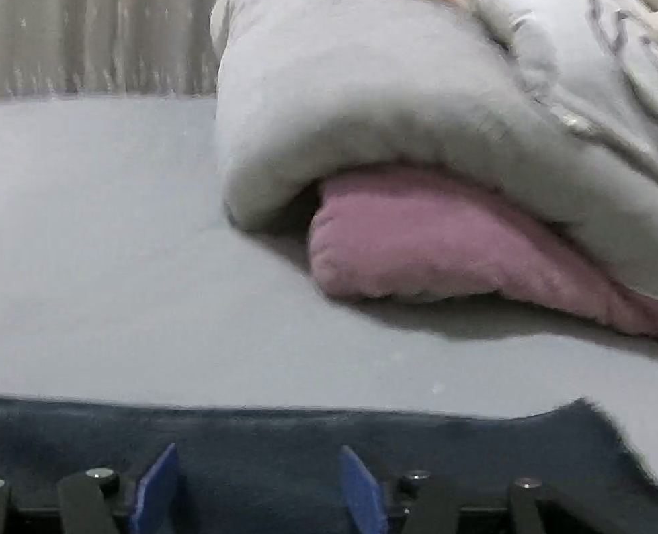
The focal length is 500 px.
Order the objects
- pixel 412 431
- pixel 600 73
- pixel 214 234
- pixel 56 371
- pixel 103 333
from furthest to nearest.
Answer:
pixel 214 234
pixel 600 73
pixel 103 333
pixel 56 371
pixel 412 431

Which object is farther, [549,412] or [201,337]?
[201,337]

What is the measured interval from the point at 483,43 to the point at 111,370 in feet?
1.109

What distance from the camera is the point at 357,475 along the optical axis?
0.361 feet

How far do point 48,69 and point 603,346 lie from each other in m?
2.399

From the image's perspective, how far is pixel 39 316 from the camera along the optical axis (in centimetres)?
25.8

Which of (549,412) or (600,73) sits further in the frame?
(600,73)

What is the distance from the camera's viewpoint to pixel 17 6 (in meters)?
1.783

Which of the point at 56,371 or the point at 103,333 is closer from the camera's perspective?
the point at 56,371

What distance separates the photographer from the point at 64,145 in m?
0.642

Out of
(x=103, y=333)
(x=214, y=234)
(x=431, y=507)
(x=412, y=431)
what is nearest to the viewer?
(x=431, y=507)

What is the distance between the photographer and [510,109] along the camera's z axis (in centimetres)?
28.3

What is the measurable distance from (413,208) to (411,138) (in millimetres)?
43

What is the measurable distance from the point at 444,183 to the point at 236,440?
8.29 inches

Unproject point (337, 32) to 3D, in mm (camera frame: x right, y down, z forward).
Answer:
(11, -182, 358)

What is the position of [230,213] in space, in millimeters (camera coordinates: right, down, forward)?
(-87, -48, 440)

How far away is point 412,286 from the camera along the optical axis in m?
0.299

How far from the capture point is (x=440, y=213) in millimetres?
299

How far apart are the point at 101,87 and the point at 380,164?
6.968 ft

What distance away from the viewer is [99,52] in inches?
76.29

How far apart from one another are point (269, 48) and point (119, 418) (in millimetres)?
335

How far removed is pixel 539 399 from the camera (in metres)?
0.253

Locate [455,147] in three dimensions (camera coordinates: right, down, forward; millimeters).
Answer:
(77, -73, 292)
